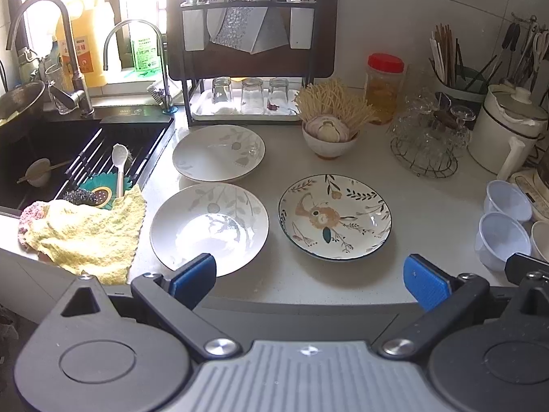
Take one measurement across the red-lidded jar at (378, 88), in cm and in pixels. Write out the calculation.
True size ≈ 8.3 cm
Opposite edges: (365, 86), (398, 91)
Size in pixels = √((398 − 365)² + (91 − 86)²) = 33 px
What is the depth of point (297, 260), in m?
0.444
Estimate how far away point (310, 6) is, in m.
0.523
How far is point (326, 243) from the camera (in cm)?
46.3
